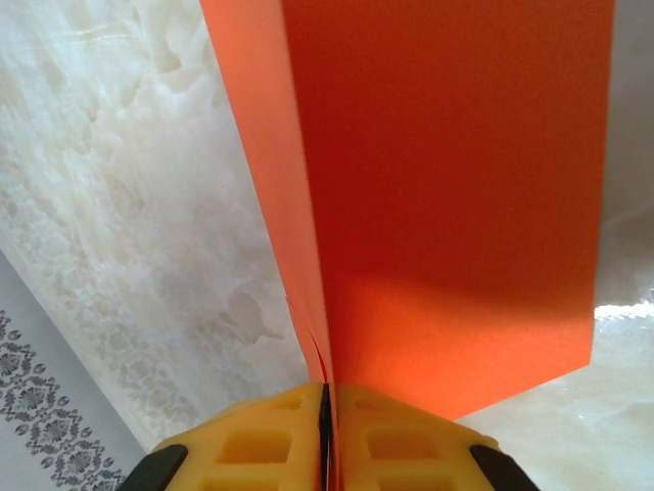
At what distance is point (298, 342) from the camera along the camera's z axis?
164mm

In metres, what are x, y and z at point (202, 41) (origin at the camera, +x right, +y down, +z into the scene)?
(-0.037, -0.062, 0.118)

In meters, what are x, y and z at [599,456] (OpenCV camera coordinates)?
(0.069, 0.053, 0.101)

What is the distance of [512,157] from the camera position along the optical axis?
0.072m

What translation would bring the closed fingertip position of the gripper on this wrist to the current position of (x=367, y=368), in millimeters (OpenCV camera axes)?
(11, -2, 21)

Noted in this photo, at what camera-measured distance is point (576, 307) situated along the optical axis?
84 millimetres

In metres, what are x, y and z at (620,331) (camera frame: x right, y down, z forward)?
(0.061, 0.017, 0.083)

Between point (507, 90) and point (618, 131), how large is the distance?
0.020 metres

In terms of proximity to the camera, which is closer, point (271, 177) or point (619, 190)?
point (619, 190)

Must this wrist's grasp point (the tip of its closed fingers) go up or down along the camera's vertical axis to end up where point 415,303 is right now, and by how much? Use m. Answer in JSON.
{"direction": "up", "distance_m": 0.022}

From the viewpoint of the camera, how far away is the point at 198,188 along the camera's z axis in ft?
0.516

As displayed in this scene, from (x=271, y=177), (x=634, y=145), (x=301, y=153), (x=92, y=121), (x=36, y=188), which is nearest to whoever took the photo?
(x=634, y=145)

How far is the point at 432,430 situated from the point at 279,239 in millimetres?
83

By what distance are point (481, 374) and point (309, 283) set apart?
5.8 cm

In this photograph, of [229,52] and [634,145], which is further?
[229,52]

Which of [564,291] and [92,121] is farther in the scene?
[92,121]

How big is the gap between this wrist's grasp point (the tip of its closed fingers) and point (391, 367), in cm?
2.5

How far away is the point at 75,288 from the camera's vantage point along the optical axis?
37.4 cm

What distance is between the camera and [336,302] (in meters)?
0.109

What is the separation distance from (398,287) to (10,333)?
67.2 cm

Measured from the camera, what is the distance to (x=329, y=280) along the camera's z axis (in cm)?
10.7

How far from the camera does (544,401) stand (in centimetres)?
10.4

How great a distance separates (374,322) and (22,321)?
66.1 cm

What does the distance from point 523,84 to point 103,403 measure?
0.719m

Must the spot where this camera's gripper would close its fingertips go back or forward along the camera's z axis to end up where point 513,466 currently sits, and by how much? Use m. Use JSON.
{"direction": "back", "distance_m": 0.036}

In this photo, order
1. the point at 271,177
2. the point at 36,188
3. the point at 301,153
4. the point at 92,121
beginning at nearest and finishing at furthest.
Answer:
1. the point at 301,153
2. the point at 271,177
3. the point at 92,121
4. the point at 36,188

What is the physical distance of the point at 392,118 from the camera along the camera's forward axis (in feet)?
0.267
